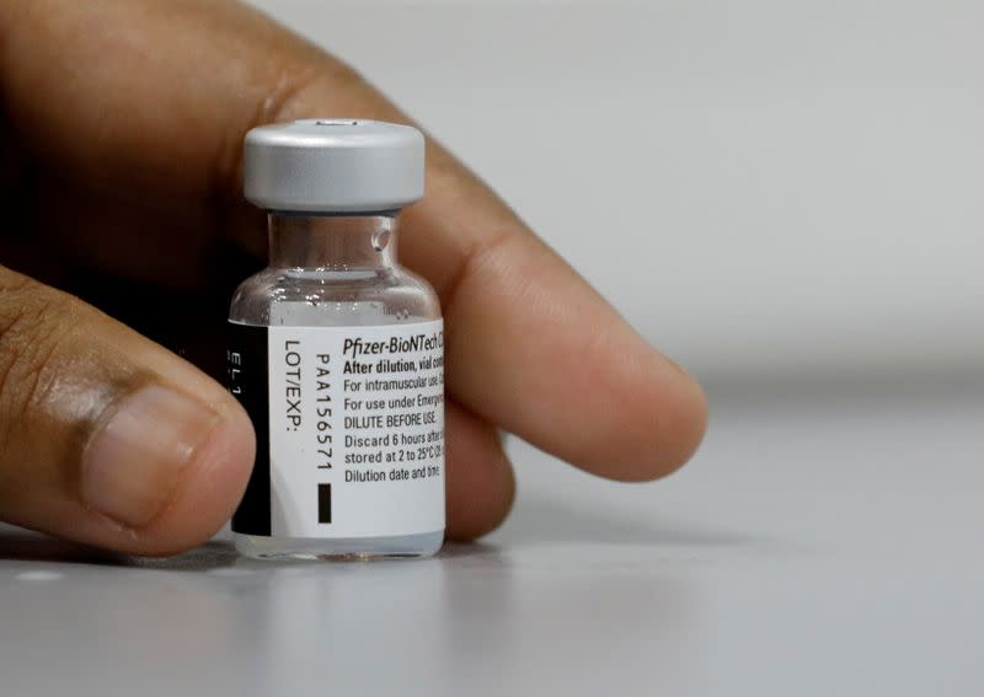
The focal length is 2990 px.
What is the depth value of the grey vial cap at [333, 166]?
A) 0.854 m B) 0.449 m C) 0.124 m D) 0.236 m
D

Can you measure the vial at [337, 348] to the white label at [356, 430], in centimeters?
0.7 cm

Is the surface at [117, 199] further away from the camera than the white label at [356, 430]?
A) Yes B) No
A

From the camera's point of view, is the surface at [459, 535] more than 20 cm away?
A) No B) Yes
B

